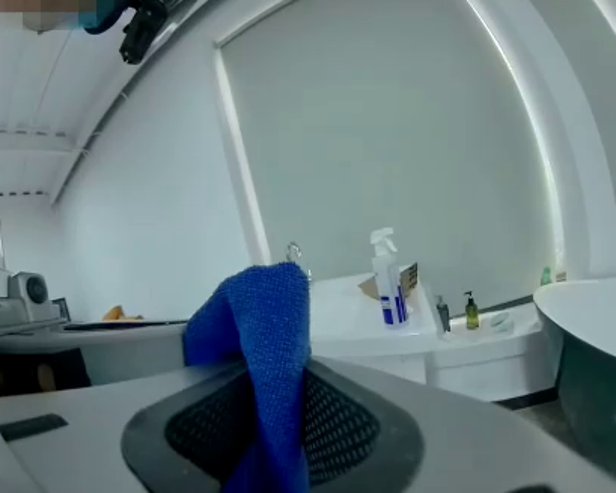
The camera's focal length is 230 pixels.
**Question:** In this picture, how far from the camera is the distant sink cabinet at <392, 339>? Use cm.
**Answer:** 46.8 cm.

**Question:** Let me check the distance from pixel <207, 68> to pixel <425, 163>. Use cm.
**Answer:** 141.1 cm.

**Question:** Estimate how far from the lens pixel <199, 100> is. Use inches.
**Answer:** 46.6 in.

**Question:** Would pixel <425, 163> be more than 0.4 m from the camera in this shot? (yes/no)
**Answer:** Yes.

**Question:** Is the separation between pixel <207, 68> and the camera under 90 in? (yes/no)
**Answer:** Yes.

